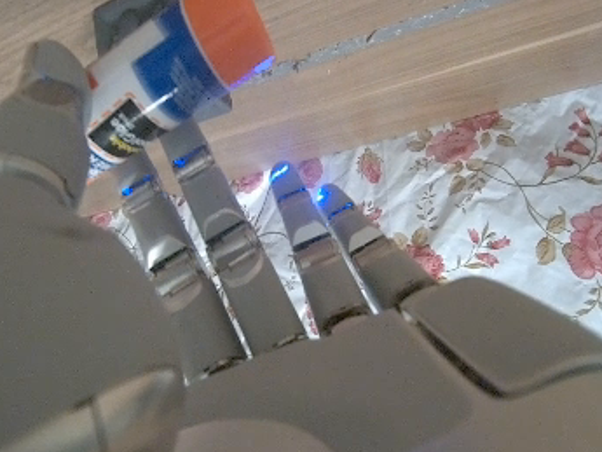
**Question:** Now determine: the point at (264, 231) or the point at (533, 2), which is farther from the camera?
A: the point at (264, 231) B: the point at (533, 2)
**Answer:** A

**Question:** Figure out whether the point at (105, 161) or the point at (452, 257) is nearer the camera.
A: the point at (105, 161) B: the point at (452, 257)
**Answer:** A

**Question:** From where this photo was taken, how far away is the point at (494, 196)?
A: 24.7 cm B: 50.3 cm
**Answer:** B

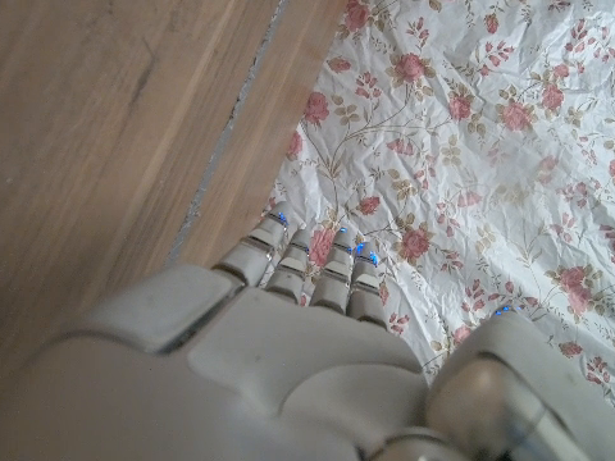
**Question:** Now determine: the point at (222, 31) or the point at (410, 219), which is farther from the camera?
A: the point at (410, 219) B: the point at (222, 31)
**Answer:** A

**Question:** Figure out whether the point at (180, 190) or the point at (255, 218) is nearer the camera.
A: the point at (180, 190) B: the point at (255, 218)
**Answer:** A

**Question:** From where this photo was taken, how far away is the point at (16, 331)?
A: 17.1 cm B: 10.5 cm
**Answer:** A

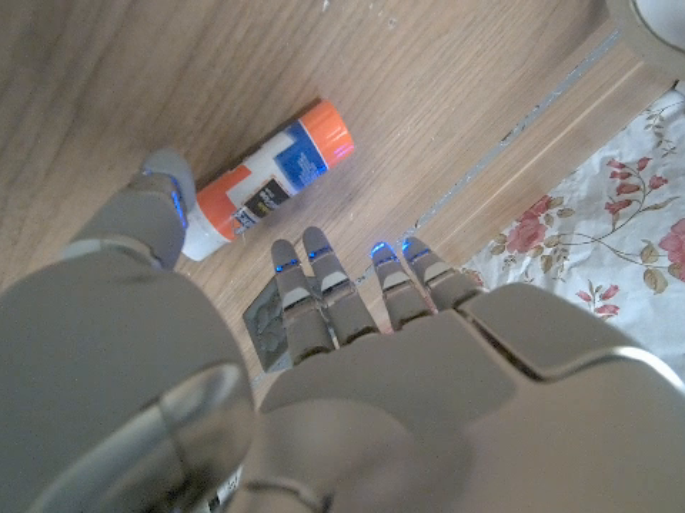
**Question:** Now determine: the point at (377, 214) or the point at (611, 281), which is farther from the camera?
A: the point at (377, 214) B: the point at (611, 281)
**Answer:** B

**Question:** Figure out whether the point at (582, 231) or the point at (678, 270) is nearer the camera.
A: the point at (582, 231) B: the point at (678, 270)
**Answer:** B

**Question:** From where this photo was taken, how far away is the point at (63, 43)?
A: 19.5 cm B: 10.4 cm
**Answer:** B

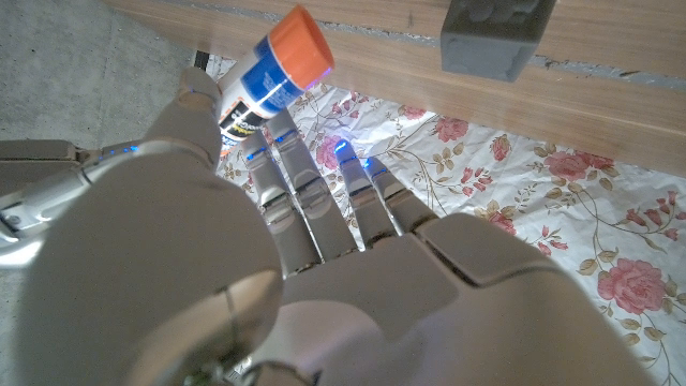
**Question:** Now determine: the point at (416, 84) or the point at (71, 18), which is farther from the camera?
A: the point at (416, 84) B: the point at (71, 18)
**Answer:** B

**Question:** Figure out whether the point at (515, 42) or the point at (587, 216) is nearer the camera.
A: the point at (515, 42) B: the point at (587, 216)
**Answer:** A

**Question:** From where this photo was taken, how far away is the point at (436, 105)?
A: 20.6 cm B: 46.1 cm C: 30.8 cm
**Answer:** B

